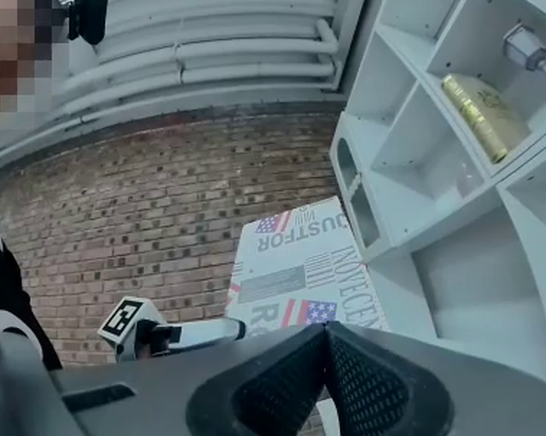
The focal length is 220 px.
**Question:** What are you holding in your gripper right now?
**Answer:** Nothing that can be seen.

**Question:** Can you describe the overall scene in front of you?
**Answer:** The view is tilted and shows a brick-patterned wall with white horizontal pipes along the top. White shelving fills the right side, and beside it is a pale surface printed with large lettering and American flag designs. Part of a person is visible at the left edge.

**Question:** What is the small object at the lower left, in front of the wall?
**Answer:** It is a white cube with a black-and-white square marker on it, attached to a white and black device.

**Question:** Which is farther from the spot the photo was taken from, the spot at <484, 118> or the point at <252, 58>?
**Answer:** point at <252, 58>

